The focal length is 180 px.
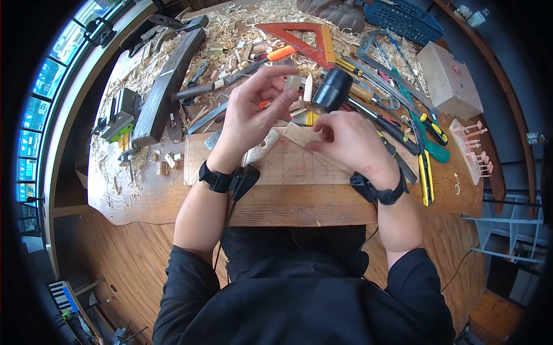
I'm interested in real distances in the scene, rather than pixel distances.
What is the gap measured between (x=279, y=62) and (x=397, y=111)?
0.31 meters

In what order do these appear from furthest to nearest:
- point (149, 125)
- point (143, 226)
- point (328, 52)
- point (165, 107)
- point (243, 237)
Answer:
1. point (143, 226)
2. point (243, 237)
3. point (328, 52)
4. point (165, 107)
5. point (149, 125)

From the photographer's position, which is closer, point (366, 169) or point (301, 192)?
point (366, 169)

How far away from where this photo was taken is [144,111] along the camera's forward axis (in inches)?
9.50

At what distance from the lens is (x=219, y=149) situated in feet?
0.79

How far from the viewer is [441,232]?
114.4 cm

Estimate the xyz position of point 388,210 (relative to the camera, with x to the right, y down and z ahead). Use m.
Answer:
(0.178, 0.047, 0.273)

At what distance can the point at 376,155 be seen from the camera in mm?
229

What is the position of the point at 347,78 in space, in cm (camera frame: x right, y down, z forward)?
(11.6, -20.4, 28.1)

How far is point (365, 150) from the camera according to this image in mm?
232

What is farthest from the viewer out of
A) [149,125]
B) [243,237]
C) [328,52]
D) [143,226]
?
[143,226]

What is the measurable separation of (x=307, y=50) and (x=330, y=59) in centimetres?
6.0

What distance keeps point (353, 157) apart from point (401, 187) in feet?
0.31

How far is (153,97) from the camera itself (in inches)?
9.83

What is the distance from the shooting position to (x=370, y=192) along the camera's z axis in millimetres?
289

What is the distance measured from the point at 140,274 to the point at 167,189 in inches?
69.81

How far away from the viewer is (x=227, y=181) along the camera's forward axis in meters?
0.28

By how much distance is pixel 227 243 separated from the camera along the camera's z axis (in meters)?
0.56

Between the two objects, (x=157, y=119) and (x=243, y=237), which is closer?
(x=157, y=119)

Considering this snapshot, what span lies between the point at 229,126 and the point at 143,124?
196mm

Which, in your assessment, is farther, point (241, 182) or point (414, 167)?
point (414, 167)

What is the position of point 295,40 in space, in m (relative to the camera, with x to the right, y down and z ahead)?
(0.020, -0.348, 0.320)

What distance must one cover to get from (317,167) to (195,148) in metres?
0.27
